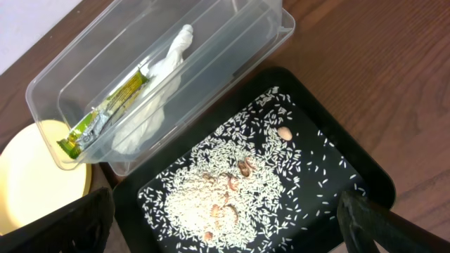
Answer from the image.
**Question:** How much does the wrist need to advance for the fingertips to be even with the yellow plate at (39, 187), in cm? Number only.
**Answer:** 21.0

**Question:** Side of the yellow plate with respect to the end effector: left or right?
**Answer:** left

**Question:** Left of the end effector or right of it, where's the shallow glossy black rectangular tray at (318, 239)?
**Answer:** right

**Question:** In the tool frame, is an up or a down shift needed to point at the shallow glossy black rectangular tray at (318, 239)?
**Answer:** down

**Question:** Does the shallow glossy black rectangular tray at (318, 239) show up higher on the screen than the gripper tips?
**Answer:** no

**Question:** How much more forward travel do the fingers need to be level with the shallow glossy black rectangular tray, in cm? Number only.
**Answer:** 10.0

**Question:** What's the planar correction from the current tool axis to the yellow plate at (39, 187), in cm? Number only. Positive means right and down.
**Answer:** [-29.1, 16.6]

